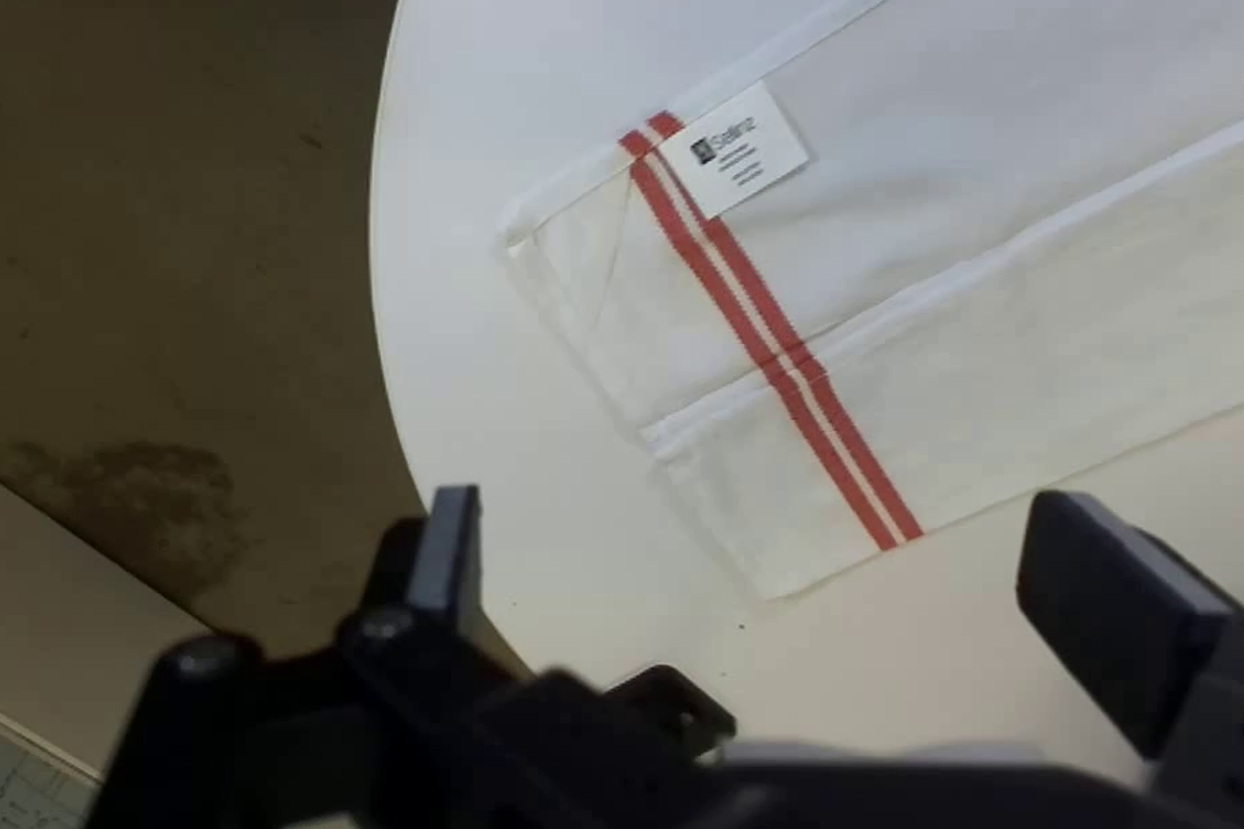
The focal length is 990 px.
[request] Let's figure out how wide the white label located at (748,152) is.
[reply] That'd be about 52 millimetres.
